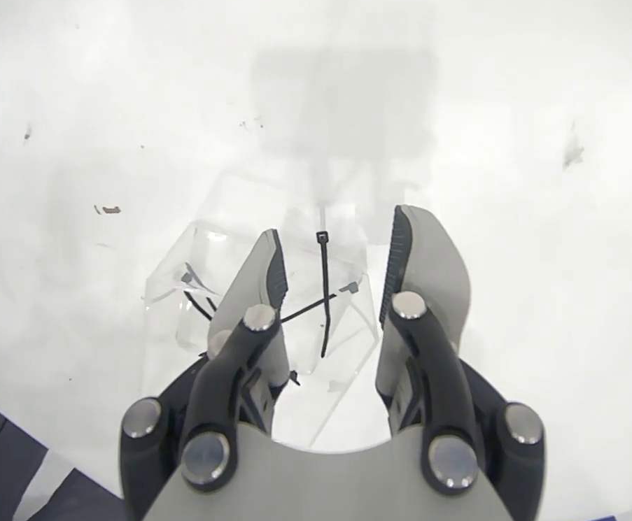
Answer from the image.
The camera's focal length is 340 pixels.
What distance separates the point at (362, 217) from the camera? (Unit: centimetres) Return JSON. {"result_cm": 15.1}
what is distance of the point at (320, 310) to the camera
(Unit: centimetres) Return JSON. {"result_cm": 18.5}
In this image, which is closer: the point at (124, 234) or the point at (219, 66)? Return JSON. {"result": "point at (219, 66)"}
Estimate the distance that separates the point at (124, 234) and the point at (579, 94). (Unit: centimetres) Return JSON. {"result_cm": 20.4}
Depth reading at the point at (579, 94)? (Unit: centimetres) Return JSON. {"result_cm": 11.5}
how far away is the point at (362, 217) from the point at (151, 305)
(Unit: centimetres) Return JSON. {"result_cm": 12.7}
